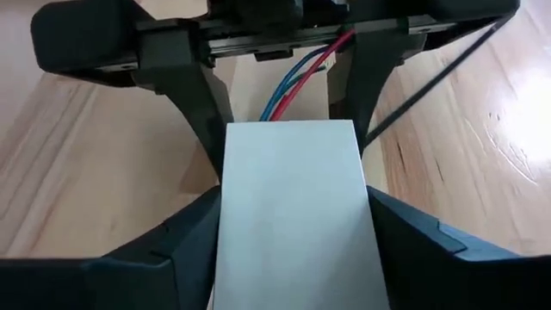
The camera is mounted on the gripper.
How far does point <284, 228> lie from the point of view of this shot? (Unit: mm) Just the number.
90
Who's closer to the camera, point <66, 109> or point <207, 297>?
point <207, 297>
what depth is point <420, 282> at
(Unit: mm) Just the number.
72
I need the actual distance from point <207, 297> to point <115, 30>, not the on-screen one. (Unit: mm) Just the number.
110
Does point <359, 40> or point <187, 224> sit farther from the camera?
point <359, 40>
Please determine how far apart point <187, 224> and point <66, 109> are. (Unit: mm) Just the number.
210
Where along the depth axis is point <115, 30>, counting from the camera? (Unit: mm) Just the number.
115
